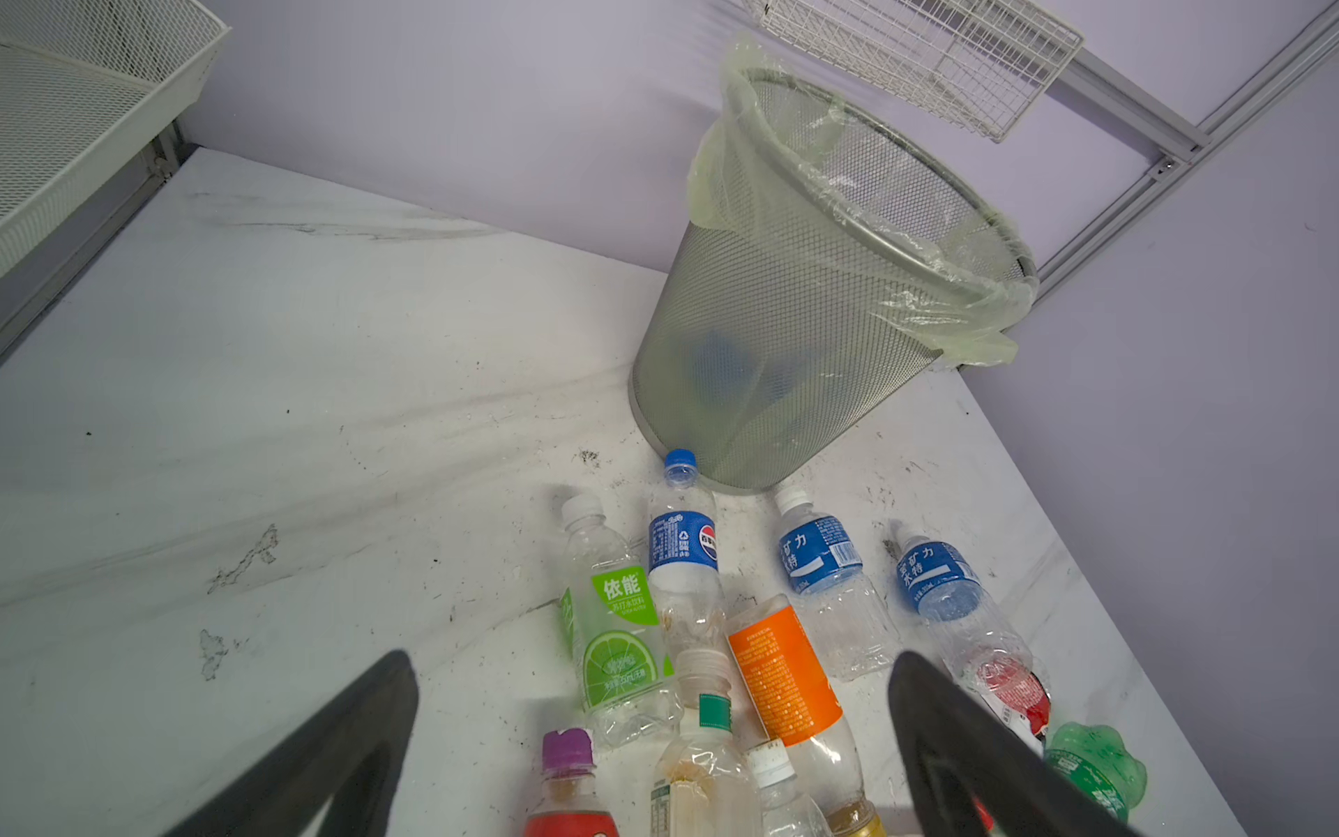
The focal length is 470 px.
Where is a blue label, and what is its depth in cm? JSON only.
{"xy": [681, 530], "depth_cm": 37.5}
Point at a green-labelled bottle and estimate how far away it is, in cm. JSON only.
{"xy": [1085, 751], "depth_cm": 41.1}
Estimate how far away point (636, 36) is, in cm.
48.7
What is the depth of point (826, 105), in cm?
42.8
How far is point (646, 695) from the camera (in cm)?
30.0
